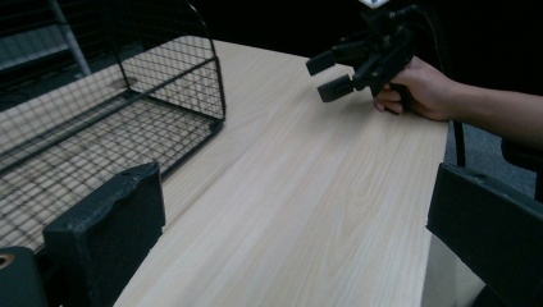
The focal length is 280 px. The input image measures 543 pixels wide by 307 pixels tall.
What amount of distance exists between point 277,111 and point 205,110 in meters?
0.11

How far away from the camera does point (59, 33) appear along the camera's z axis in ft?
5.60

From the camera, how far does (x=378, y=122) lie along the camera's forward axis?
1.275 ft

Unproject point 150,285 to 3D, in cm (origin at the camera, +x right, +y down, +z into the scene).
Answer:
(-9.9, 10.8, 22.5)

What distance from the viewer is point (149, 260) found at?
24.1cm

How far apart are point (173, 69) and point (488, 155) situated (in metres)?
1.31

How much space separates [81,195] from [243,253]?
19.6 centimetres

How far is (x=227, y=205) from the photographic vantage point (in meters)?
0.29

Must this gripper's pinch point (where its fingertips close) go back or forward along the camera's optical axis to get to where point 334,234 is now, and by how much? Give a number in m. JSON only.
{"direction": "forward", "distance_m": 0.142}

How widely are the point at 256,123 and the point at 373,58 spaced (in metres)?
0.17

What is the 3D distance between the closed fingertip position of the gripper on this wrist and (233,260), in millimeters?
158

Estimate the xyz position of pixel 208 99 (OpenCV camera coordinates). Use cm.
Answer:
(-10.3, -8.9, 45.3)

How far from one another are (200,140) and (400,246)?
0.857 feet

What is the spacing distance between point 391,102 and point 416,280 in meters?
0.25

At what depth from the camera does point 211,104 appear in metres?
0.44

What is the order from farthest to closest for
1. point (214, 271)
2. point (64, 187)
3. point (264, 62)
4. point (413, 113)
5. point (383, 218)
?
point (264, 62) → point (413, 113) → point (64, 187) → point (383, 218) → point (214, 271)

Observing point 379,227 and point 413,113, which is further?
point 413,113

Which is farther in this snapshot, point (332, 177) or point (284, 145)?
point (284, 145)

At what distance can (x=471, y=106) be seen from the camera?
355 mm

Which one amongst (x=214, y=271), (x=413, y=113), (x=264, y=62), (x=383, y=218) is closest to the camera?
(x=214, y=271)

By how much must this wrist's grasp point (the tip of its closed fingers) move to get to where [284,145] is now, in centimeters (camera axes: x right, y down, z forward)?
(0.7, -1.8, 24.2)

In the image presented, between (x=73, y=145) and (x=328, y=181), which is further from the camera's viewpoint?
(x=73, y=145)

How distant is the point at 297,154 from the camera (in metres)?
0.34

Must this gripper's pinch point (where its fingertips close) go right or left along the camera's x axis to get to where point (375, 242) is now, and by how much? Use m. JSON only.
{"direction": "right", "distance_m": 0.084}

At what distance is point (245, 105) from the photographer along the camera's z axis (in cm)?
43.2

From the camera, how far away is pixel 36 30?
159.8 cm

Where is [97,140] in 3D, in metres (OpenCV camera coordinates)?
(-0.234, -0.018, 0.372)
